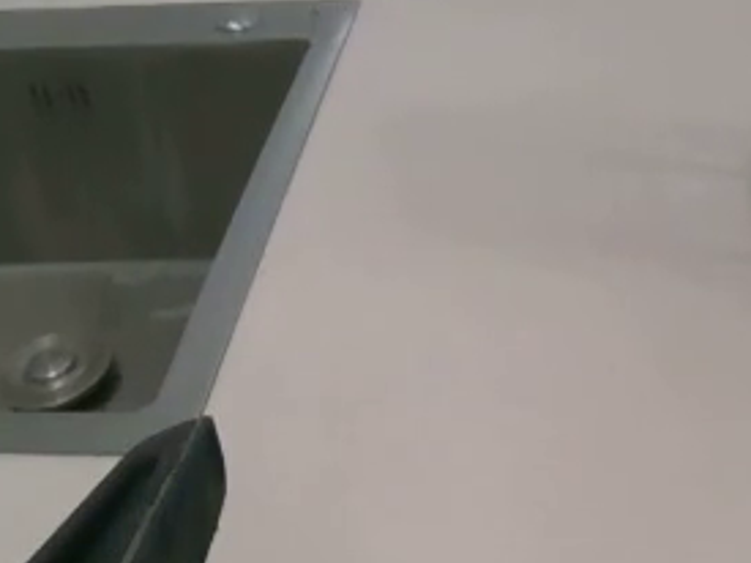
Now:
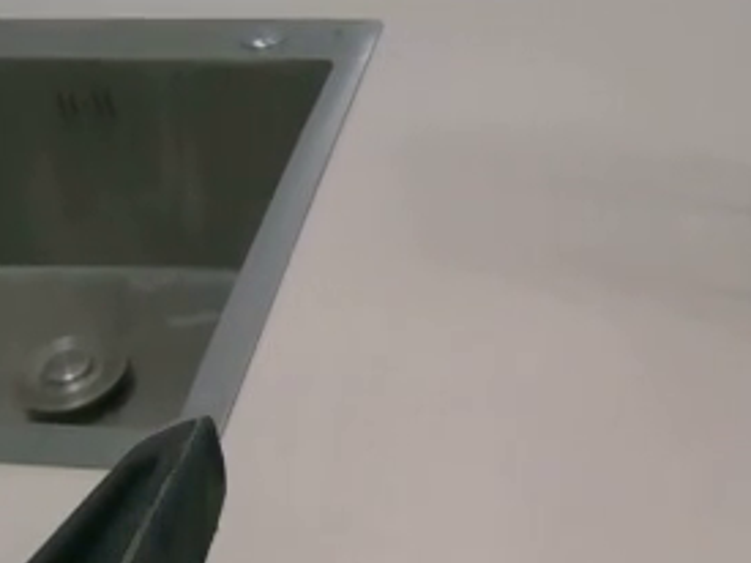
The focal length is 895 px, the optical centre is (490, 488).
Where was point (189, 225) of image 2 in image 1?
[171, 216]
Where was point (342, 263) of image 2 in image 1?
[322, 240]
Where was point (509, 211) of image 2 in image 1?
[492, 182]
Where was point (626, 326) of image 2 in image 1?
[616, 292]
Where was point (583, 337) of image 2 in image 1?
[571, 305]
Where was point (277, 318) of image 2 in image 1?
[255, 297]
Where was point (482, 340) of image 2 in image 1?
[467, 311]
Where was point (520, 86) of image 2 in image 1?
[501, 57]
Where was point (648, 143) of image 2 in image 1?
[634, 109]
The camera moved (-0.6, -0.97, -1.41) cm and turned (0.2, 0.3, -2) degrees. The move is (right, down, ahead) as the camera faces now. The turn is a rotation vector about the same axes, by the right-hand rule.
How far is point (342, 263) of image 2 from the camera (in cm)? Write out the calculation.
Match in image 1: (322, 240)
Lens distortion: small
Without the rotation = (322, 240) rotated by (-0.2, -0.3, 2) degrees = (326, 237)
Shift in y = 237 − 263 = -26 px
Pixels from centre = 237 − 488 = -251 px
Depth = (focal length × move down − pixels from centre × move ahead) ÷ shift = (895 × (-0.97) − (-251) × (-1.41)) ÷ (-26) = (-868.15 − 353.91) ÷ (-26) = -1222.06 ÷ (-26) = 47.0 cm
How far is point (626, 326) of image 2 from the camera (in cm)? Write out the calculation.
Match in image 1: (616, 292)
Lens distortion: small
Without the rotation = (616, 292) rotated by (-0.2, -0.3, 2) degrees = (618, 300)
Shift in y = 300 − 326 = -26 px
Pixels from centre = 300 − 488 = -188 px
Depth = (focal length × move down − pixels from centre × move ahead) ÷ shift = (895 × (-0.97) − (-188) × (-1.41)) ÷ (-26) = (-868.15 − 265.08) ÷ (-26) = -1133.23 ÷ (-26) = 43.6 cm
